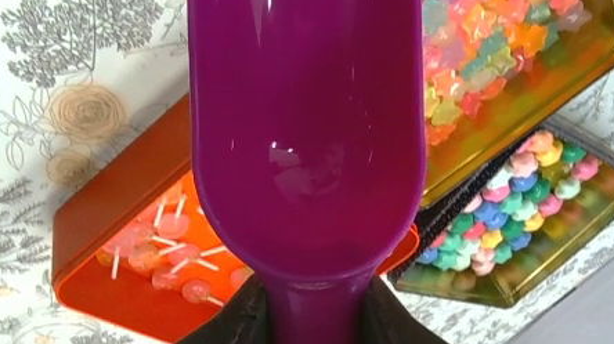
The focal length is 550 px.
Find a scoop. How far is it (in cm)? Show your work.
Location: (307, 24)
Edges: (203, 204), (418, 199)
Apparent span = √((418 - 203)² + (204 - 199)²) = 215 px
Real span ≈ 5.0 cm
Depth = focal length × real span / apparent span = 550 × 5.0 / 215 = 12.8 cm
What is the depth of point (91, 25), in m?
0.273
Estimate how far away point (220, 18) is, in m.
0.118
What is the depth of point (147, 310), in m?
0.383
